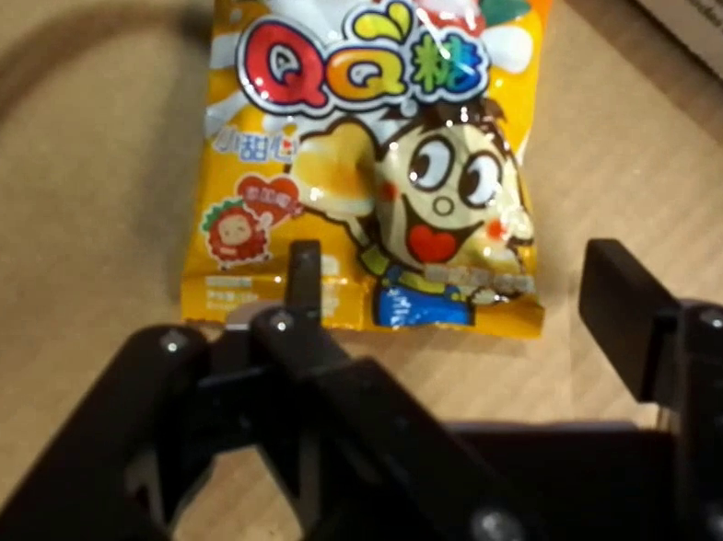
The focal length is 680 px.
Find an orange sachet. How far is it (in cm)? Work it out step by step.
Position in the image: (377, 123)
Edge pixels: (207, 102), (530, 124)
Apparent span = sqrt((530 - 207)^2 + (124 - 102)^2) = 324 px
Actual span ≈ 7.8 cm
Depth = focal length * actual span / apparent span = 680 * 7.8 / 324 = 16.4 cm
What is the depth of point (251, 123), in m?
0.161
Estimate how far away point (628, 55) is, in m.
0.175
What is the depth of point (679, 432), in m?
0.088
